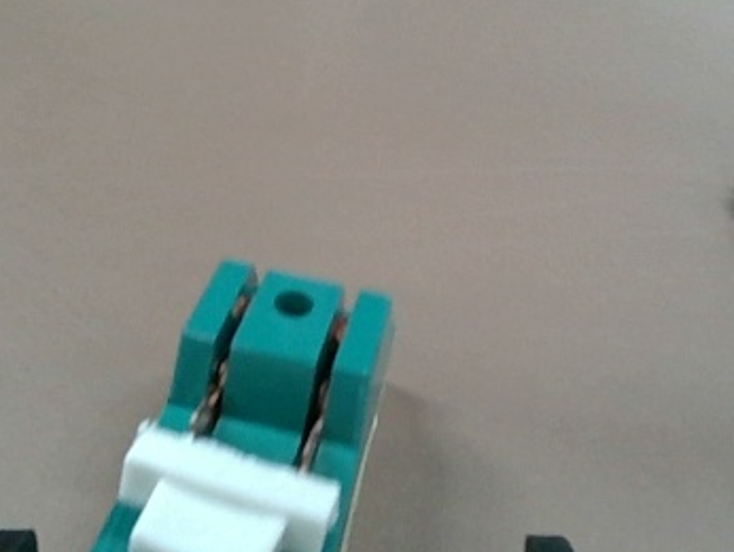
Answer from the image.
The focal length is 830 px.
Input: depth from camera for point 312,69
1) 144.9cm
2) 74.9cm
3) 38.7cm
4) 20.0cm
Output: 3
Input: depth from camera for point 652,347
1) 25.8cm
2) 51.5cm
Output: 1
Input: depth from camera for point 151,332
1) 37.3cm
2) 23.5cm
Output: 2
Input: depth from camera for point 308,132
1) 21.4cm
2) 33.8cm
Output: 2
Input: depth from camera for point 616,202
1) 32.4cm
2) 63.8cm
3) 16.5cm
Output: 1
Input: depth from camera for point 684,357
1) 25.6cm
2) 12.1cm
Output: 1
